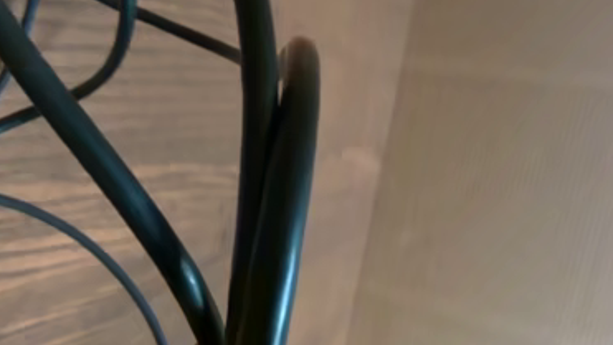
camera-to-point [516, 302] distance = 86.8 centimeters.
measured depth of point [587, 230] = 82.9 centimeters.
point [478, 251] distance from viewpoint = 88.0 centimeters.
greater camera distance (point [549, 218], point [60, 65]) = Point [549, 218].
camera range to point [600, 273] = 82.8 centimeters.
